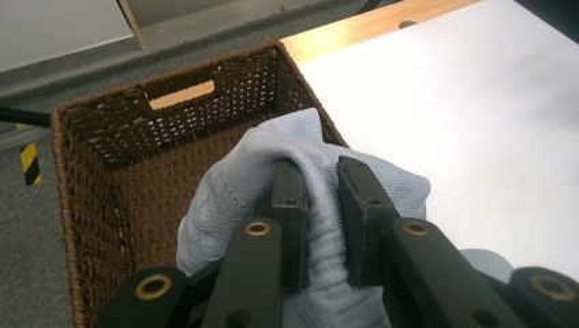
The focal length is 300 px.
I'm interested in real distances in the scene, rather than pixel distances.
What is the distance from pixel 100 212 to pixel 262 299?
328 millimetres

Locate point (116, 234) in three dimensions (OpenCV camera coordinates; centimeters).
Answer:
(-19.8, 8.0, 33.6)

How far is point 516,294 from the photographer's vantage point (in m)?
0.06

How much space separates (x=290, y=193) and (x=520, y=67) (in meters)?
0.65

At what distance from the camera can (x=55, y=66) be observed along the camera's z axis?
4.218 ft

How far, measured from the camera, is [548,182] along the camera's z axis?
42.4 centimetres

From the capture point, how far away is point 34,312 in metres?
0.88

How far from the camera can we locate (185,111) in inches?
15.18

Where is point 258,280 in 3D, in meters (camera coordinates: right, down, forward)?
(-0.006, 0.022, 0.055)

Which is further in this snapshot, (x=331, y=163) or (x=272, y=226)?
(x=331, y=163)

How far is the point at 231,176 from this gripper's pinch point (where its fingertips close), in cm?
3.2

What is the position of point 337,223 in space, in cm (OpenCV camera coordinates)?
(1.4, 1.8, 8.9)

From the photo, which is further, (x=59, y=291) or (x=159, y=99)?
(x=59, y=291)

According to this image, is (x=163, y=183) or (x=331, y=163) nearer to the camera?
(x=331, y=163)

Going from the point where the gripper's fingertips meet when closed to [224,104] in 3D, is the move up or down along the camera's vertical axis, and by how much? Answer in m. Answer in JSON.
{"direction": "up", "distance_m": 0.090}

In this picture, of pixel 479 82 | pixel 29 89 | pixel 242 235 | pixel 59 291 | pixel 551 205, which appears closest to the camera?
pixel 242 235

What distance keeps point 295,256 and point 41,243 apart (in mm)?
1248

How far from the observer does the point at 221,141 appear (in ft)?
1.39

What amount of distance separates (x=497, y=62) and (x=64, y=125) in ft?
2.24

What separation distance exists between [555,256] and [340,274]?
436 mm

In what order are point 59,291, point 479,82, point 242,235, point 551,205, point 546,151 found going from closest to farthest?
1. point 242,235
2. point 551,205
3. point 546,151
4. point 479,82
5. point 59,291

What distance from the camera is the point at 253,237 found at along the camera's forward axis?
0.222 ft

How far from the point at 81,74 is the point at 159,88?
126.2 cm

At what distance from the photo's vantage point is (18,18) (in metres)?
1.12

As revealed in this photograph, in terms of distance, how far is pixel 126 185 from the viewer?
38.5cm

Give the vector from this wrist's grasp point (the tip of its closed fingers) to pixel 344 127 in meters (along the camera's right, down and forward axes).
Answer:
(0.075, -0.063, 0.342)

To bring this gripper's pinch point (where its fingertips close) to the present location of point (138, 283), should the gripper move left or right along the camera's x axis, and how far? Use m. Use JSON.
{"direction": "left", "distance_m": 0.040}
